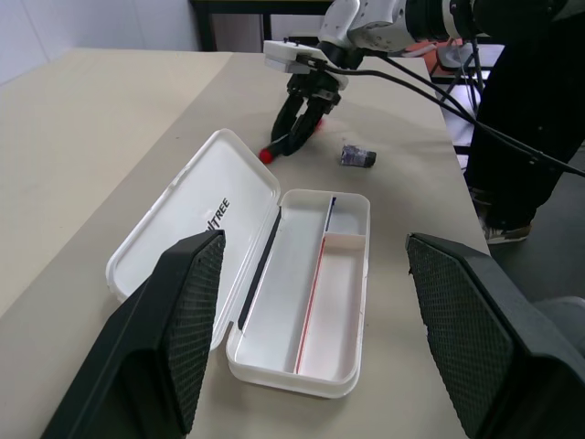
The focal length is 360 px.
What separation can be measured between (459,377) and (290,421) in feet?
0.573

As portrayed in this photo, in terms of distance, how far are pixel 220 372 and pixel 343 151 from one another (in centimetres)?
28.0

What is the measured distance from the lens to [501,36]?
0.293m

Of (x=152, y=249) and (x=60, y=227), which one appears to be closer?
(x=152, y=249)

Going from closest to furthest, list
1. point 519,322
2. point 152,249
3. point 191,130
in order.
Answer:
point 519,322 < point 152,249 < point 191,130

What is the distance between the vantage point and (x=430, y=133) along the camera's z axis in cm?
47.6

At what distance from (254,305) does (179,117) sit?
1.226ft

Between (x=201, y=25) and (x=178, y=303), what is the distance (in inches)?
51.52

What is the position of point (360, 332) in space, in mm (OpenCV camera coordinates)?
(47, 77, 248)

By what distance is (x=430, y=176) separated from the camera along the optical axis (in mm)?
406

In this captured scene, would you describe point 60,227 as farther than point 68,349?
Yes

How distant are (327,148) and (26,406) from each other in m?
0.375

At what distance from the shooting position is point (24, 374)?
24.6 cm

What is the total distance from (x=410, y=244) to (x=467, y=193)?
318mm

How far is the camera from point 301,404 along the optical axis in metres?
0.224

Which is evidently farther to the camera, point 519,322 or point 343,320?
point 343,320

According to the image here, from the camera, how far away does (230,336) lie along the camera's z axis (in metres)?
0.245

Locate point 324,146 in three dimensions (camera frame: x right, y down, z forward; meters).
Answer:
(0.041, -0.094, 0.455)

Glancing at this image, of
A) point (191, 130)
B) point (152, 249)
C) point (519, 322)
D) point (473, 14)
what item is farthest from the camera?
point (191, 130)

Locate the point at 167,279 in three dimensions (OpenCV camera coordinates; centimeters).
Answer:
(-2.4, 1.1, 7.1)

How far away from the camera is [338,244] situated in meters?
0.319

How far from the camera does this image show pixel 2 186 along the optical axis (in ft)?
1.369

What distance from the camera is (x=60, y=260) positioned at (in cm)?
32.7
